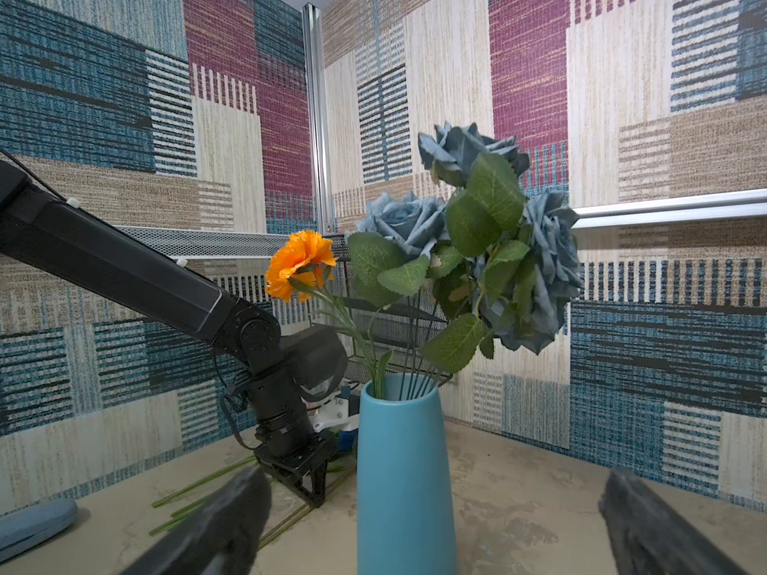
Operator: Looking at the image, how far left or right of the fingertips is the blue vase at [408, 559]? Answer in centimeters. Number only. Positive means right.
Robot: -2.1
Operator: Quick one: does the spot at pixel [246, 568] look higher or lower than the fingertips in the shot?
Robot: lower
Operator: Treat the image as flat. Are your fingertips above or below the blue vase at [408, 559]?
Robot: above
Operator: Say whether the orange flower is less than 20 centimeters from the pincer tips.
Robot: no
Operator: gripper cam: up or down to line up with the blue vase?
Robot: down
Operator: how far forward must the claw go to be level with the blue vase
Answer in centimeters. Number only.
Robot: 10.3
